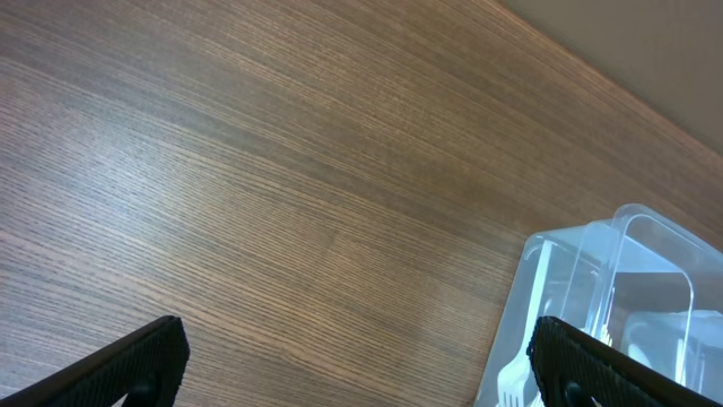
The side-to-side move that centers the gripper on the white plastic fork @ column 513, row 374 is thirteen centimetres right.
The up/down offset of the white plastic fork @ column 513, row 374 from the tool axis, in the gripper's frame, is nineteen centimetres down.
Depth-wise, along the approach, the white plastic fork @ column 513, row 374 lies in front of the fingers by fourteen centimetres.
